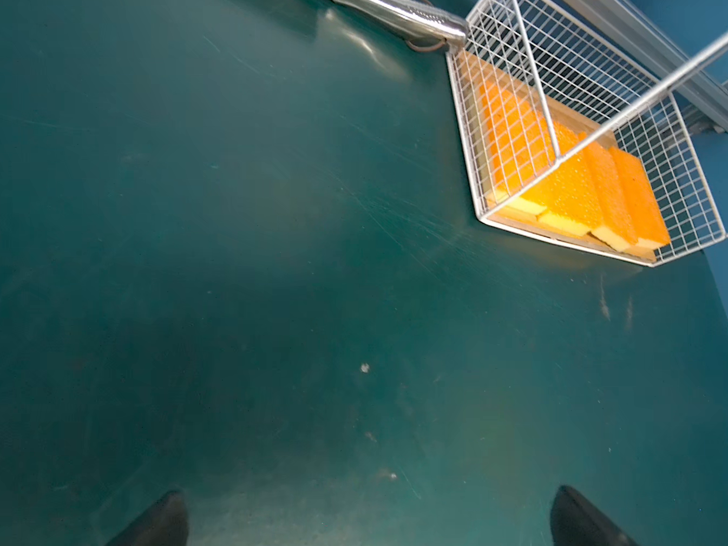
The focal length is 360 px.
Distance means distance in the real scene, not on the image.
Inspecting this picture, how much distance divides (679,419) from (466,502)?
30.9 centimetres

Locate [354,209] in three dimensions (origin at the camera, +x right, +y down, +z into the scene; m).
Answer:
(-0.007, -0.041, 0.263)

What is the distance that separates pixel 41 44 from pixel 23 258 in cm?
11.4

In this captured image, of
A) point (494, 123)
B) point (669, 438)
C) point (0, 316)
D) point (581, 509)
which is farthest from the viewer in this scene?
point (669, 438)

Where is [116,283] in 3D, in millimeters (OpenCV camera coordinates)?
(-121, 5, 179)

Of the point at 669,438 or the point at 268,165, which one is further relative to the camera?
the point at 669,438

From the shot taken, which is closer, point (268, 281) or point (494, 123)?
point (268, 281)

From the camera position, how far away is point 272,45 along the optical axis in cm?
27.9

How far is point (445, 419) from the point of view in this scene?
240 millimetres

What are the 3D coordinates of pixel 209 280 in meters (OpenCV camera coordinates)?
(-0.084, 0.004, 0.200)

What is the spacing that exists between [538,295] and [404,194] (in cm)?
15.4

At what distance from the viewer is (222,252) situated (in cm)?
20.9

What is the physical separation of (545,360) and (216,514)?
266mm

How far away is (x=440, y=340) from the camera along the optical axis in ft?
0.853

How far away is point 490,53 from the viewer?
0.372 m

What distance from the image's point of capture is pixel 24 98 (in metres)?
0.190

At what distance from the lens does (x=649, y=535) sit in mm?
297

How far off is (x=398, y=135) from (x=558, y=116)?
0.244 metres

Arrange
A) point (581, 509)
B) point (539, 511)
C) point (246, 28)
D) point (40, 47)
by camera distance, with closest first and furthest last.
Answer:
point (581, 509)
point (40, 47)
point (539, 511)
point (246, 28)

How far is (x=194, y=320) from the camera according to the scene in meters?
0.190

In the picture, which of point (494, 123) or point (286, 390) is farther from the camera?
point (494, 123)

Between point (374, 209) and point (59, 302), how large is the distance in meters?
0.188

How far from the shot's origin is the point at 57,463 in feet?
0.484
